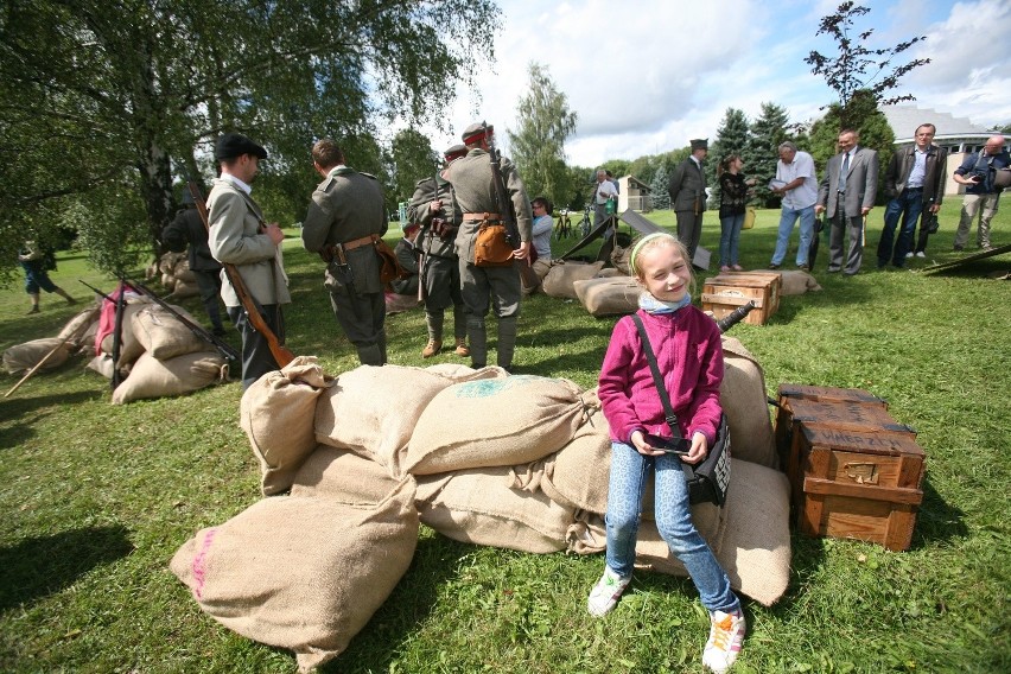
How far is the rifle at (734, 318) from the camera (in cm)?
248.6
